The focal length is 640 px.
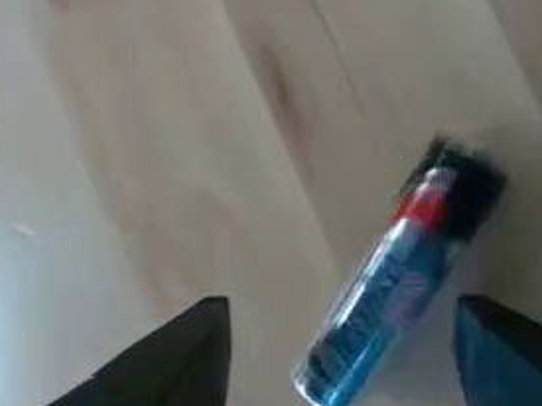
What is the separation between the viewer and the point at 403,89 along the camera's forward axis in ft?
0.377

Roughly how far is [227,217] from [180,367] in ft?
0.179

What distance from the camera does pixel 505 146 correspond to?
108 mm

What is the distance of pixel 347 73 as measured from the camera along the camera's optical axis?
119mm

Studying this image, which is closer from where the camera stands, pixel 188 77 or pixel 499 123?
pixel 499 123

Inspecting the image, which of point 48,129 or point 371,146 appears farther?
point 48,129

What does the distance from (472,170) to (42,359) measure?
10.4 centimetres

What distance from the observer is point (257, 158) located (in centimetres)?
12.6

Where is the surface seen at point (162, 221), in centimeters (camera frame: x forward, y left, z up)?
(13.5, 2.3, -0.4)

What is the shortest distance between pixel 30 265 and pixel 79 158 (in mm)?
28

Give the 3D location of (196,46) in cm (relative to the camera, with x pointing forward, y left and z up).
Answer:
(13.2, 1.5, 3.2)

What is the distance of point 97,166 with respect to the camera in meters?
0.142

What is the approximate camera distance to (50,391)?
0.479 feet

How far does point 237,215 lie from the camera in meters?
0.128

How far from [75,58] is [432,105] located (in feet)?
0.263

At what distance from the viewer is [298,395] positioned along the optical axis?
0.400 feet

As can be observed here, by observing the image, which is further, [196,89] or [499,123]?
[196,89]

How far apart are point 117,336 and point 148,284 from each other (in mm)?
14

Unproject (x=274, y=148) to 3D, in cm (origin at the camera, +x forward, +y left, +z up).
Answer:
(12.5, -0.1, 1.0)

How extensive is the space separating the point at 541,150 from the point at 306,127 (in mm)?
42

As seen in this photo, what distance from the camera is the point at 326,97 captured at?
0.121 meters
